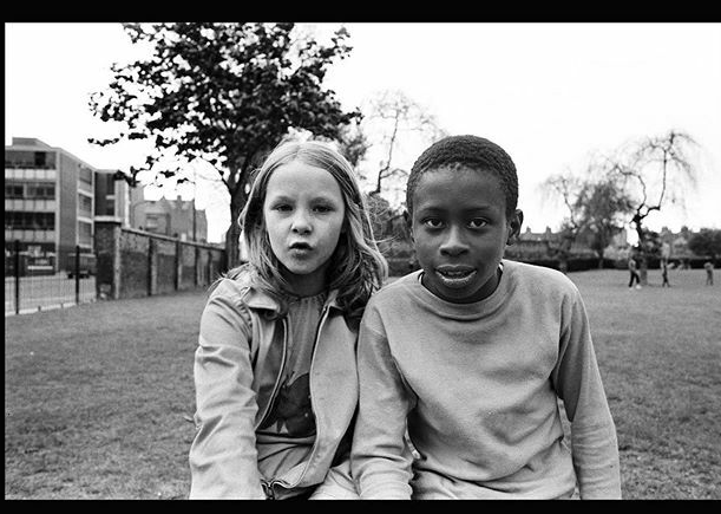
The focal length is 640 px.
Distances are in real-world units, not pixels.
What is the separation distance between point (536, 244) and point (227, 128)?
147 ft

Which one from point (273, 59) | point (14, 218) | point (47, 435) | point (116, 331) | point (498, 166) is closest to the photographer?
point (498, 166)

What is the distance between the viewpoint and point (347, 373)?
5.99 ft

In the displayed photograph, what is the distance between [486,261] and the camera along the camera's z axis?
5.50ft

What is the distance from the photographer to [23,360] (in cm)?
802

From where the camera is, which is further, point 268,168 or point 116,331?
point 116,331

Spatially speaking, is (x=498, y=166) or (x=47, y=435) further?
(x=47, y=435)

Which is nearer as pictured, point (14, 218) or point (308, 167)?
point (308, 167)

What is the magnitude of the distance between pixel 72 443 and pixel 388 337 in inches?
154

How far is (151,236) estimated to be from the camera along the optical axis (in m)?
21.3

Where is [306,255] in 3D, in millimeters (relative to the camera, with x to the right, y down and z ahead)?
(-155, -3, 1827)

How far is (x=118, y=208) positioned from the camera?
61.3 m

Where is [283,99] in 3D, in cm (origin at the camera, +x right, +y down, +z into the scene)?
(-79, -161, 658)

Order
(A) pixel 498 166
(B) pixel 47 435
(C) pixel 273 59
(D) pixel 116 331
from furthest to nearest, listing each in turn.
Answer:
(D) pixel 116 331
(C) pixel 273 59
(B) pixel 47 435
(A) pixel 498 166

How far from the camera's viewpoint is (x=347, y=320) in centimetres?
194

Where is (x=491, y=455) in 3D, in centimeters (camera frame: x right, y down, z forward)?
(35, 53, 170)

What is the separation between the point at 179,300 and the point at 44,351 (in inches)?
394

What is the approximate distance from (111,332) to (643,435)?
27.6 feet

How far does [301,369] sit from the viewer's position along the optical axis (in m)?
1.87

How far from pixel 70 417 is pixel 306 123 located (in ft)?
12.0

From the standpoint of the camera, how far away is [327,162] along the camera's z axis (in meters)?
1.91

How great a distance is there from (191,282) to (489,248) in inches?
1051

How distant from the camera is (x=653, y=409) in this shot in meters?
5.94
